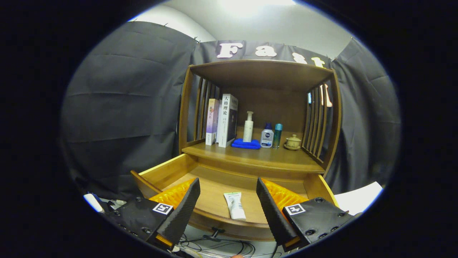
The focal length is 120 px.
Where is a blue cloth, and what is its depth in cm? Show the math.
Position in the image: (253, 145)
Endpoints: (232, 142), (260, 144)
Size in pixels = sqrt((260 - 232)^2 + (144 - 142)^2) = 28 px
Actual size ≈ 12.7 cm
Depth = focal length * actual size / size in pixels = 120 * 12.7 / 28 = 54.4 cm
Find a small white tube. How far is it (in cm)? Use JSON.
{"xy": [233, 197], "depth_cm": 31.0}
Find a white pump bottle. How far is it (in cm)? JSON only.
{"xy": [248, 123], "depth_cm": 57.2}
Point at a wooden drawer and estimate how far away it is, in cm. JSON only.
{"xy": [224, 176], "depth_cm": 45.1}
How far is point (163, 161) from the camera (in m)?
0.850
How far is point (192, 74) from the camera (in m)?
0.414
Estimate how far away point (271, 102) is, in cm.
61.8
